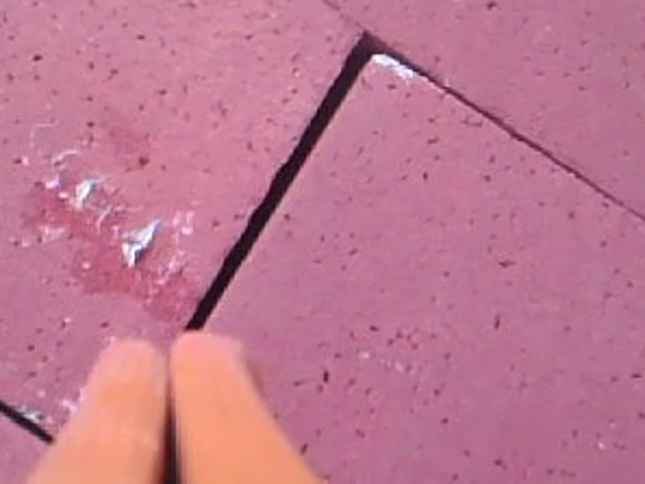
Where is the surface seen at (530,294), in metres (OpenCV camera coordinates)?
(0.048, 0.012, 0.264)

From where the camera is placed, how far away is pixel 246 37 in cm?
25.5

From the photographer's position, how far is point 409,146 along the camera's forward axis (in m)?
0.261

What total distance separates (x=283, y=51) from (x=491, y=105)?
53 millimetres

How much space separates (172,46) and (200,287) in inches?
2.27

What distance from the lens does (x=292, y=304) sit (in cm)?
24.9

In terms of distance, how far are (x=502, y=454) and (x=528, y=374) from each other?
0.019m

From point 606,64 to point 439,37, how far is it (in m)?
0.044

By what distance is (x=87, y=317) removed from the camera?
0.236 m

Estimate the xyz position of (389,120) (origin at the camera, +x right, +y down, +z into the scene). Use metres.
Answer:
(0.016, -0.029, 0.261)

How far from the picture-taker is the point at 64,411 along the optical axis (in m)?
0.232

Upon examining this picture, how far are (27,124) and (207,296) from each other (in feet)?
0.187

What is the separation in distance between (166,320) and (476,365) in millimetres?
73

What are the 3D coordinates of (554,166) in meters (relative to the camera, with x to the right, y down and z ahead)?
(0.056, -0.019, 0.271)

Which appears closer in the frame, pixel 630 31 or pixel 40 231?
pixel 40 231

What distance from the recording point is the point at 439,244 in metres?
0.260

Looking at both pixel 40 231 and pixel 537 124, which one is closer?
pixel 40 231

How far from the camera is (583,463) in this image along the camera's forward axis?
0.860 ft

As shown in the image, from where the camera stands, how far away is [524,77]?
10.74 inches

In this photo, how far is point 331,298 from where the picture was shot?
0.825 feet
